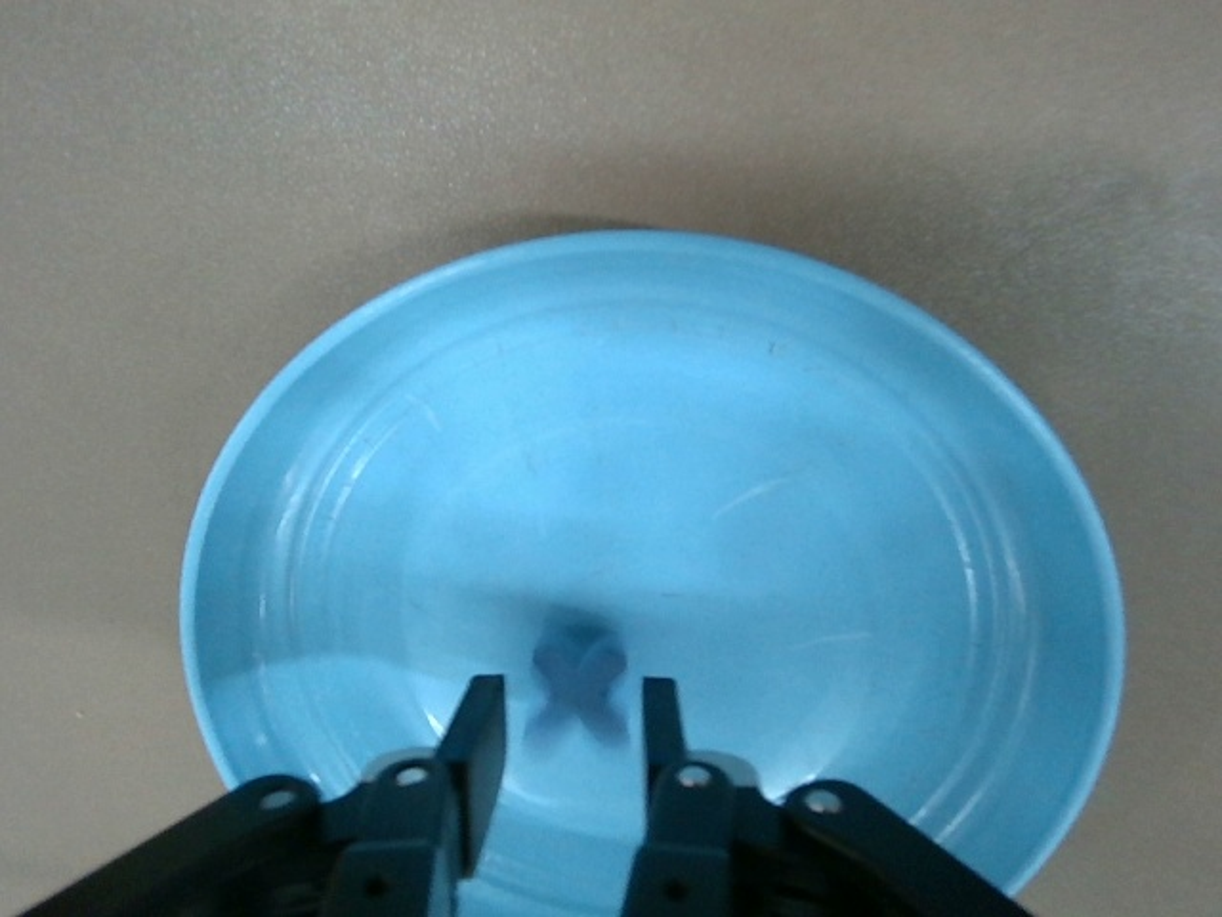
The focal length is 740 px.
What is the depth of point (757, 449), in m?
0.159
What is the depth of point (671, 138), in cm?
14.4
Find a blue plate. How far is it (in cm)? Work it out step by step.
Location: (764, 438)
Edge pixels: (182, 596), (1109, 548)
Size in the image = √((1109 − 182)² + (596 − 548)²) = 928 px
True size ≈ 18.6 cm
Depth = focal length × true size / size in the image = 740 × 18.6 / 928 = 14.8 cm
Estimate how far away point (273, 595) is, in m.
0.169
